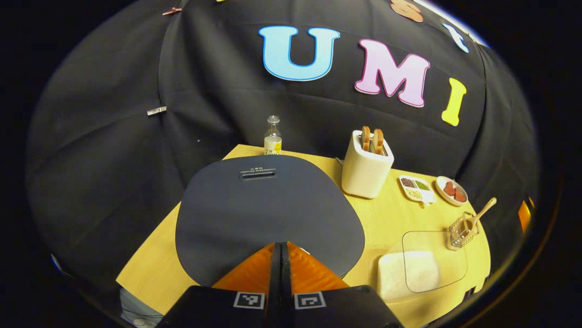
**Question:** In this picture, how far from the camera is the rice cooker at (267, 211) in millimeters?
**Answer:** Depth: 192mm.

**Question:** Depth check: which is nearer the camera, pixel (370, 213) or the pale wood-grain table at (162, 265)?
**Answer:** Pretty sure it's the pale wood-grain table at (162, 265).

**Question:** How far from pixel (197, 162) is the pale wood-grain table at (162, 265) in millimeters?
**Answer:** Roughly 718mm in a straight line.

